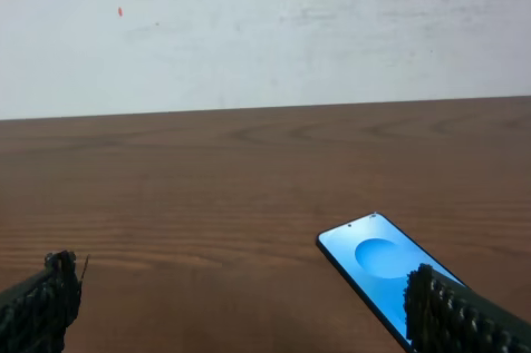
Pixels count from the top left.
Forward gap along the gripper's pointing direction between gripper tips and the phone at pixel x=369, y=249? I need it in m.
Roughly 0.177 m ahead of the tips.
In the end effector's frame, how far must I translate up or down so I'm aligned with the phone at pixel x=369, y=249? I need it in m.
Go 0.135 m down.
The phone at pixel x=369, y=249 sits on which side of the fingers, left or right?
Easy: right.
